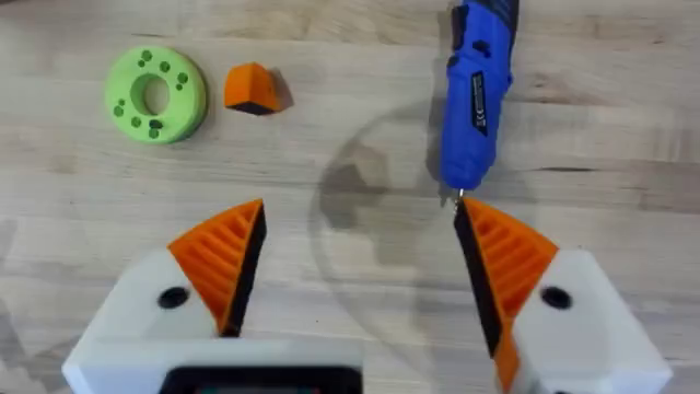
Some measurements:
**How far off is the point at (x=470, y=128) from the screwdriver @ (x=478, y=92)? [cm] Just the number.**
2.9

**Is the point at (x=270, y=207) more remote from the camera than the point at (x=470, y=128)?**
Yes.

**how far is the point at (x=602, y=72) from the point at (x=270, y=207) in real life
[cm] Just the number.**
32.5

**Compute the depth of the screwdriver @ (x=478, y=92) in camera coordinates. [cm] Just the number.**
32.0

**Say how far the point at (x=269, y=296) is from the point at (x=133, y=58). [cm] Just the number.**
25.4

